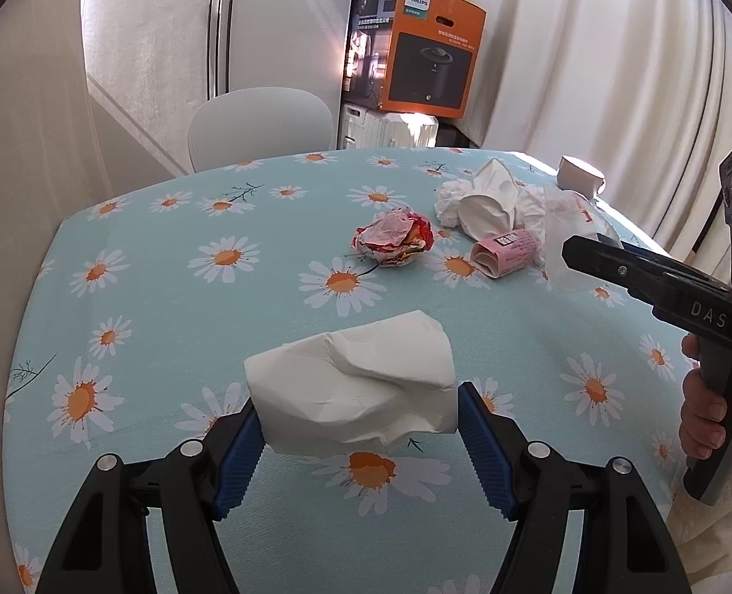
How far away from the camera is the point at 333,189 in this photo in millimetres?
348

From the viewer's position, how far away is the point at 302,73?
0.939 meters

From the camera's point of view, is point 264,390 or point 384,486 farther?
point 384,486

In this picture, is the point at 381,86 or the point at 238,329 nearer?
the point at 238,329

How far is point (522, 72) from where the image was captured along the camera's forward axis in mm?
855

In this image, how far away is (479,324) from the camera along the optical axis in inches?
8.48

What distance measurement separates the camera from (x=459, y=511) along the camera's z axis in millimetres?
121

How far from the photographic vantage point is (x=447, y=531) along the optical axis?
0.371 feet

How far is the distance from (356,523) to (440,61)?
4.195 feet

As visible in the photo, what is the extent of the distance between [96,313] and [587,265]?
1.073 ft

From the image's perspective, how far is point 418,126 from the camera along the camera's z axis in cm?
103.3

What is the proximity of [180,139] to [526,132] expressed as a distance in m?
1.263

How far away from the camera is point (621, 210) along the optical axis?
74.1cm

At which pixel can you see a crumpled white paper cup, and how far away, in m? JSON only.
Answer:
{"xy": [352, 383], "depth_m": 0.098}

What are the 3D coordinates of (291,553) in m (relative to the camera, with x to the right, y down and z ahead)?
(-0.032, 0.111, 0.099)

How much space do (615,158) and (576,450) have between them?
1.004 metres

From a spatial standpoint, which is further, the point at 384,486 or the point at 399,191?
the point at 399,191

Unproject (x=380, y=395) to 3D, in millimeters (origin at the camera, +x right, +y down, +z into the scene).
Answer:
(5, 31, 96)
